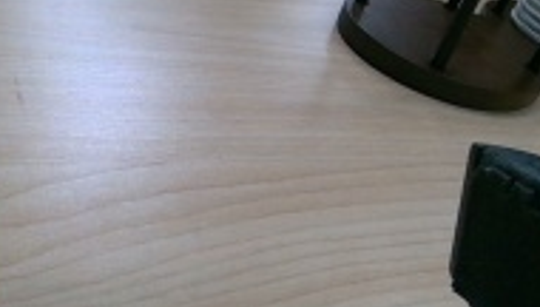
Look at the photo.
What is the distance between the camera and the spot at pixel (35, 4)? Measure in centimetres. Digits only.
26
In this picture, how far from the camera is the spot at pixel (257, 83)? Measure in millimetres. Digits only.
263
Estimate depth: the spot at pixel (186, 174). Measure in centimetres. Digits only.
20
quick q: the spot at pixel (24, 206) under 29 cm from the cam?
Yes
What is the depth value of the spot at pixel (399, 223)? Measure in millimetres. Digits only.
218
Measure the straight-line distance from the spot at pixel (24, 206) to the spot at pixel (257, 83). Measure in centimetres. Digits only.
12
